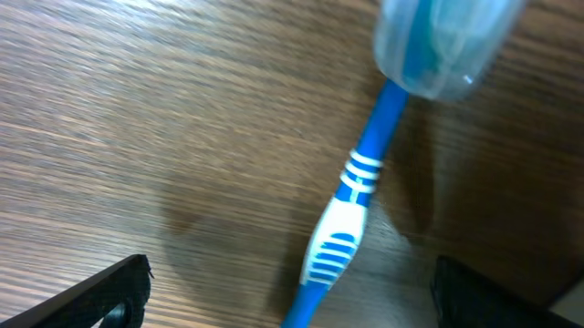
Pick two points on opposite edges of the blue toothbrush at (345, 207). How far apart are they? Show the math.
Physical span ~ 1.1 cm
Edge pixels: (330, 201), (365, 217)
Apparent span = sqrt((365 - 330)**2 + (217 - 201)**2) = 38 px
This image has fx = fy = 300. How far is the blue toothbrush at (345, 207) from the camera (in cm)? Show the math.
Depth = focal length * physical span / apparent span = 300 * 1.1 / 38 = 8.7 cm
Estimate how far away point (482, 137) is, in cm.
8.1
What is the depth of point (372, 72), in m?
0.073
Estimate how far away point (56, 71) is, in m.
0.075
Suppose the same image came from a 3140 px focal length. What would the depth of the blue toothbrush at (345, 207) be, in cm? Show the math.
Depth = focal length * physical span / apparent span = 3140 * 1.1 / 38 = 90.9 cm
